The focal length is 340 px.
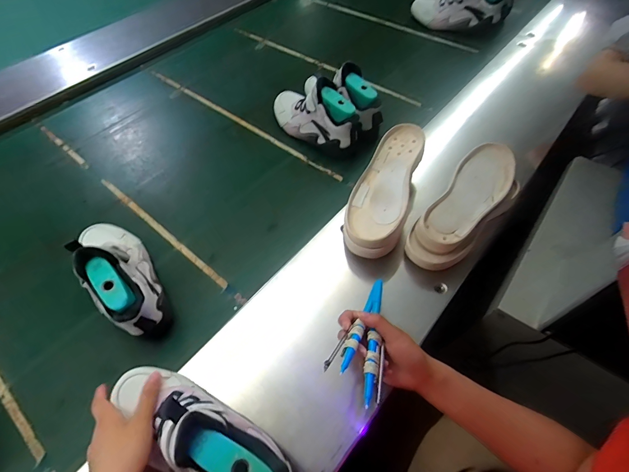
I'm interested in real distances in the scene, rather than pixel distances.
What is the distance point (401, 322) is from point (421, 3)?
90.5 cm

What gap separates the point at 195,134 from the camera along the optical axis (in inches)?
30.25

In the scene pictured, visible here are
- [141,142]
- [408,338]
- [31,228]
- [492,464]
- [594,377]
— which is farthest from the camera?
[141,142]

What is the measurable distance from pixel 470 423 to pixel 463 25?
3.043ft

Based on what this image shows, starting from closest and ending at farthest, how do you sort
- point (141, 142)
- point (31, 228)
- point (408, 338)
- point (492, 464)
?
point (408, 338), point (492, 464), point (31, 228), point (141, 142)

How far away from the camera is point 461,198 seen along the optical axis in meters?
0.573

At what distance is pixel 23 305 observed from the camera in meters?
0.541

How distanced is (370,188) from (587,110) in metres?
0.553

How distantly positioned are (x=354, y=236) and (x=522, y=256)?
0.322 meters

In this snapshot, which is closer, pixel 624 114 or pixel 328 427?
pixel 328 427

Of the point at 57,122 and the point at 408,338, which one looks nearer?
the point at 408,338

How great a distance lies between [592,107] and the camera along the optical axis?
71.9 centimetres

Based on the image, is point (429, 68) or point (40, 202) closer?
point (40, 202)

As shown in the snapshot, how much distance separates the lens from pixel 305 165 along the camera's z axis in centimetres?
70.9

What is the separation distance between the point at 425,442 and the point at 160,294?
445 millimetres

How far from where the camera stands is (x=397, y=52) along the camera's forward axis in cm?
101.8

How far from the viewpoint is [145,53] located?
95.5cm

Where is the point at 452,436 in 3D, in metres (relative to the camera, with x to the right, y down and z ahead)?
(0.196, 0.284, 0.483)

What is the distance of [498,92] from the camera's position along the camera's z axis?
87.7cm

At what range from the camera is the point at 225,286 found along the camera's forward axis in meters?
0.562

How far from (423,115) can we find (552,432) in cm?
66.9

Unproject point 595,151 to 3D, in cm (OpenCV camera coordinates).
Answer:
(70.1, -21.1, 85.0)

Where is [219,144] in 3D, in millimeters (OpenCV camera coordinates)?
(-209, -200, 745)
